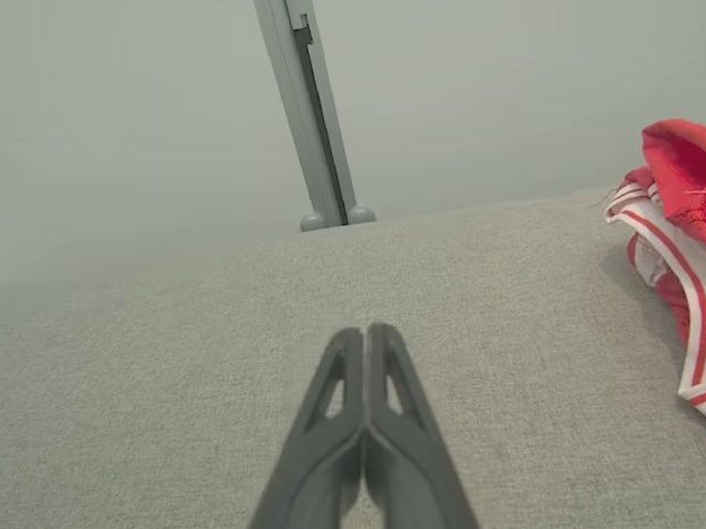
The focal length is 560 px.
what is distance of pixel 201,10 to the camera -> 71.7 cm
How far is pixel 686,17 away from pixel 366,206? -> 46.2 cm
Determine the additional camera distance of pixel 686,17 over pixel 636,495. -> 45.6 cm
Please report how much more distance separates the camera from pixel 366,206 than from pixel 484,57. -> 12.0 cm
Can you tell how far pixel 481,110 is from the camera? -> 74.7 cm
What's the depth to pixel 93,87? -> 77.6 cm
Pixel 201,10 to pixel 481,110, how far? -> 38.0 cm
